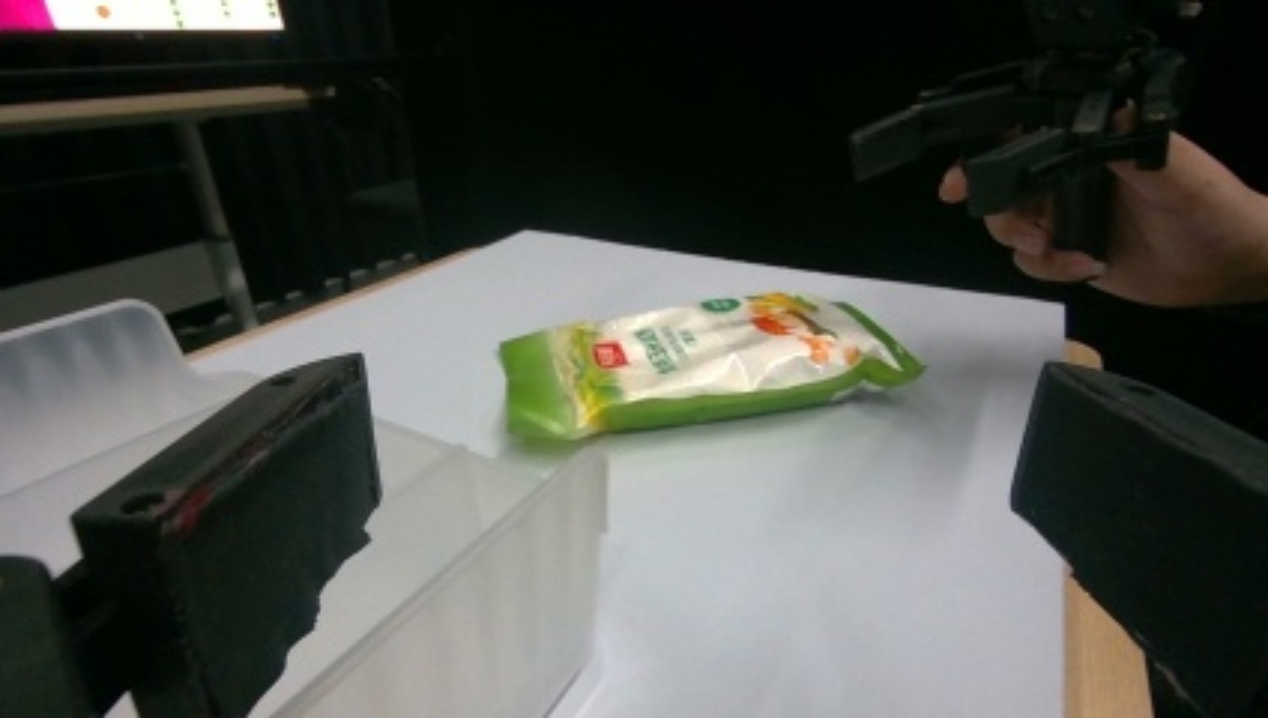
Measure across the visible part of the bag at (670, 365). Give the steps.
Physical span ≈ 21.9 cm
Edge pixels: (507, 389), (889, 334)
Span in the image = √((889 - 507)² + (389 - 334)²) = 386 px
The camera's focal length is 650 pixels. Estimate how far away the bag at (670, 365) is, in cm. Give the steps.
Distance from the camera = focal length · physical span / span in the image = 650 · 21.9 / 386 = 36.9 cm
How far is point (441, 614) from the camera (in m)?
0.129
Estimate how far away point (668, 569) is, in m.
0.254
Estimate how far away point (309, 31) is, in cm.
219.5
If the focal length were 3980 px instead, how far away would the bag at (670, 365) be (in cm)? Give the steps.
Distance from the camera = focal length · physical span / span in the image = 3980 · 21.9 / 386 = 225.8 cm
